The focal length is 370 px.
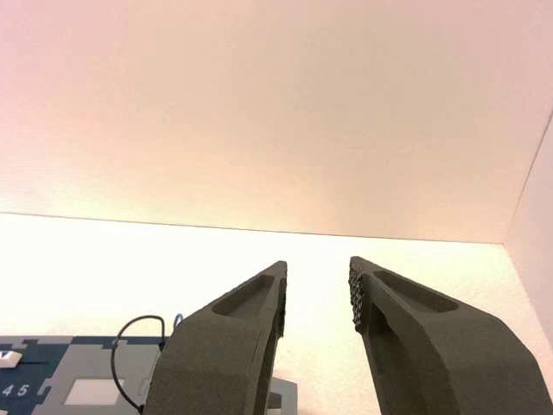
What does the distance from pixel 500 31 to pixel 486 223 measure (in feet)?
0.94

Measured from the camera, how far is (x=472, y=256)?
57.2 centimetres

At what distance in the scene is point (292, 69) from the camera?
473mm

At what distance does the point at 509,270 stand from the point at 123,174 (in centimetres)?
62.8

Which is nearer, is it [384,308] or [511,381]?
[511,381]

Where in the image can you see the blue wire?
(178, 319)

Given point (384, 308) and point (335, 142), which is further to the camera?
point (335, 142)

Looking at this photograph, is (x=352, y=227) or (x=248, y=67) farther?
(x=352, y=227)

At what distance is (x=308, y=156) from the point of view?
544mm

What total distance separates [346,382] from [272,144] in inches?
13.08

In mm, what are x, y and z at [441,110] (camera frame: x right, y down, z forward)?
(220, -130, 479)

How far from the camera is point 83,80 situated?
1.715ft

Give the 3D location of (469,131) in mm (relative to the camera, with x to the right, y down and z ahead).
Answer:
(266, -104, 490)

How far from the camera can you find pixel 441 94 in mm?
467

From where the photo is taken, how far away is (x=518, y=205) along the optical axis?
1.771ft

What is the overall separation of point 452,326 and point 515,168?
53.4 cm

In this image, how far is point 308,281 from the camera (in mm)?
558

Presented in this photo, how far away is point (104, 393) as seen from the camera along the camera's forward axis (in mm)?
355
